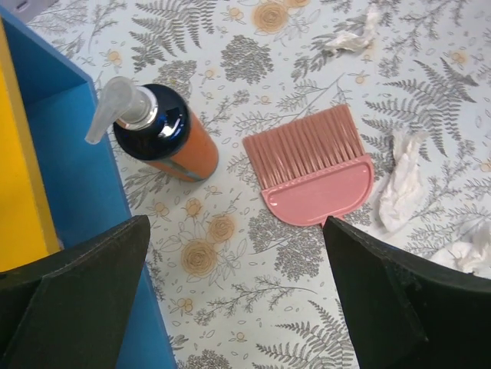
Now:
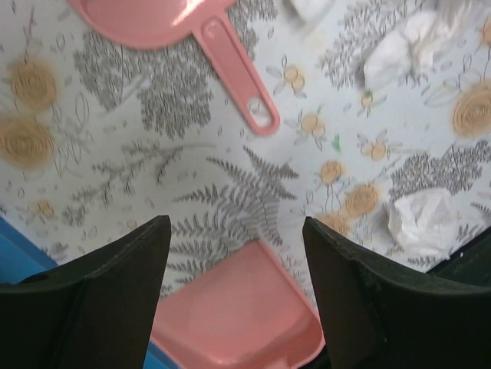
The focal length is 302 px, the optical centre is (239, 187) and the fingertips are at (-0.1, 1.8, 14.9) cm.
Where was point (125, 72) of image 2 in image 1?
[275, 234]
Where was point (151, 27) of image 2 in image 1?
[298, 215]
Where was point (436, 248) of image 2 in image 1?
out of view
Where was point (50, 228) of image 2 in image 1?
[183, 321]
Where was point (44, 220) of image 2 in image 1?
[182, 313]
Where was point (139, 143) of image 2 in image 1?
[267, 277]
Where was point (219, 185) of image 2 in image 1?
[312, 323]
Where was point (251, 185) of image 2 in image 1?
[335, 330]
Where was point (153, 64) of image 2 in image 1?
[293, 233]
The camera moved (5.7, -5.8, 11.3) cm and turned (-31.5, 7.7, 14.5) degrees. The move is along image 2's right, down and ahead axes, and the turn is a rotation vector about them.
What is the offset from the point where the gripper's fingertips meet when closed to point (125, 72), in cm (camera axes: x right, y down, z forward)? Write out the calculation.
Match in image 1: (275, 234)
Lens distortion: small
With the camera's turn undone = (275, 234) rotated by (31.5, -7.7, -14.5) degrees = (224, 57)
Shift in x = 224 - 125 = 99 px
Pixels from centre = 224 - 239 = -15 px
Depth = (focal length · move right - pixels from centre · move ahead) / shift = (302 · 5.7 - (-15) · 11.3) / 99 = (1721.4 - (-169.5)) / 99 = 1890.9 / 99 = 19.1 cm
Right of the camera = (x - centre x) · depth / focal length = (125 - 239) · 19.1 / 302 = -7.2 cm
Down from the camera = (y - centre y) · depth / focal length = (72 - 187) · 19.1 / 302 = -7.3 cm
Offset = (right, down, depth) - fingertips = (-7.2, -7.3, 19.1) - (-0.1, 1.8, 14.9) = (-7.1, -9.1, 4.2) cm
Between the fingers? no
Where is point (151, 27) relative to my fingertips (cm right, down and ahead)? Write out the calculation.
Match in image 1: (298, 215)
Lens distortion: small
With the camera's turn undone = (298, 215) rotated by (31.5, -7.7, -14.5) degrees = (243, 28)
Shift in x = 243 - 151 = 92 px
Pixels from centre = 243 - 239 = 4 px
Depth = (focal length · move right - pixels from centre · move ahead) / shift = (302 · 5.7 - 4 · 11.3) / 92 = (1721.4 - 45.2) / 92 = 1676.2 / 92 = 18.2 cm
Right of the camera = (x - centre x) · depth / focal length = (151 - 239) · 18.2 / 302 = -5.3 cm
Down from the camera = (y - centre y) · depth / focal length = (27 - 187) · 18.2 / 302 = -9.6 cm
Offset = (right, down, depth) - fingertips = (-5.3, -9.6, 18.2) - (-0.1, 1.8, 14.9) = (-5.2, -11.4, 3.3) cm
Between the fingers? no
